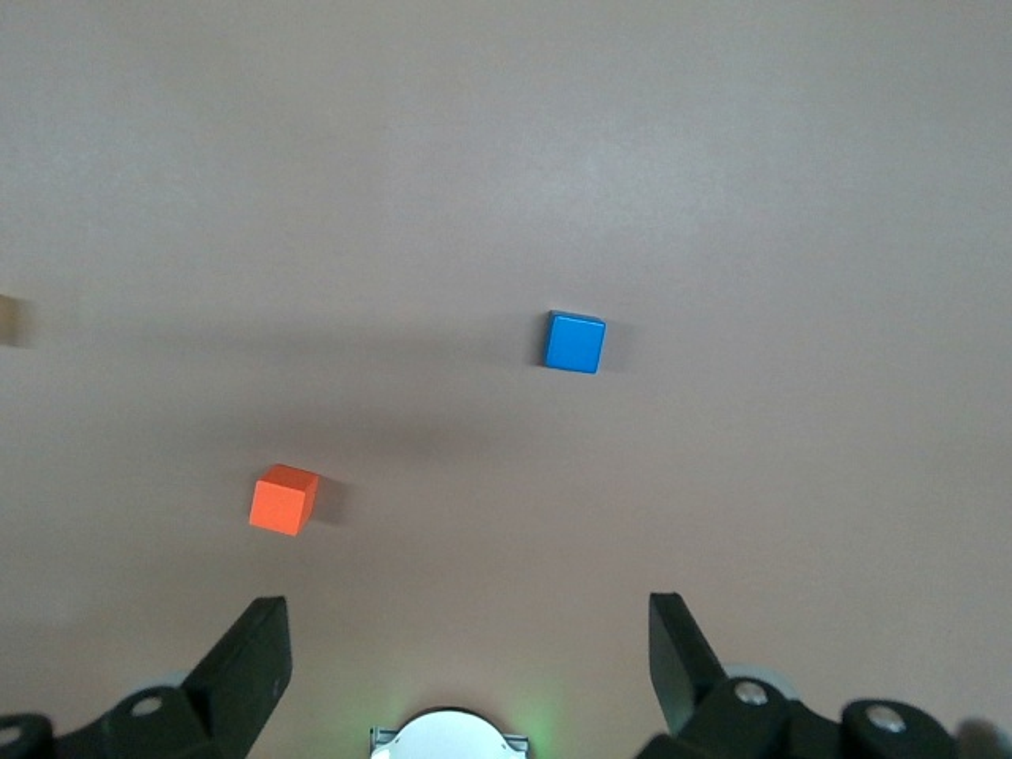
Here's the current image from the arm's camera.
(1) 8 cm: is the blue block wider than that? True or false?
Solution: false
(2) Camera-to-blue block range? Round it.
Solution: 58 cm.
